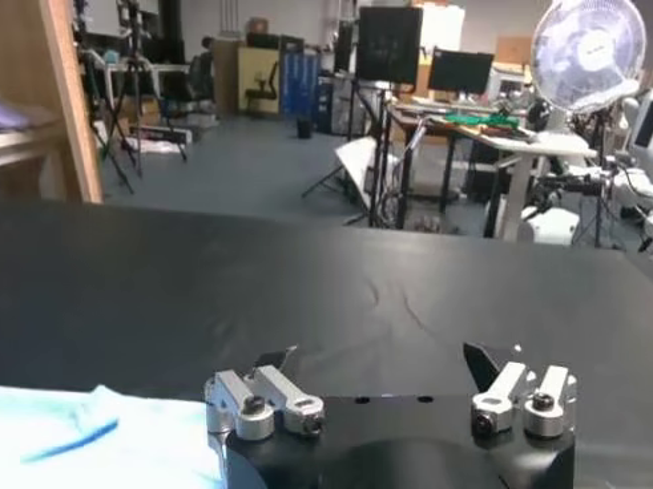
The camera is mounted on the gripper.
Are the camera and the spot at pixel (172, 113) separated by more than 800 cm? No
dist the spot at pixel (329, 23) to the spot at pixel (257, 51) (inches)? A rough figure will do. 47 in
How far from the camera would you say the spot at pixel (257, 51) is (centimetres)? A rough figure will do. 701 cm
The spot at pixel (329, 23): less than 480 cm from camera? No
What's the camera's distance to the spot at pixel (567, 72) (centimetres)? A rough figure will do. 127 cm
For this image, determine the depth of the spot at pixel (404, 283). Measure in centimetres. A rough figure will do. 45 cm
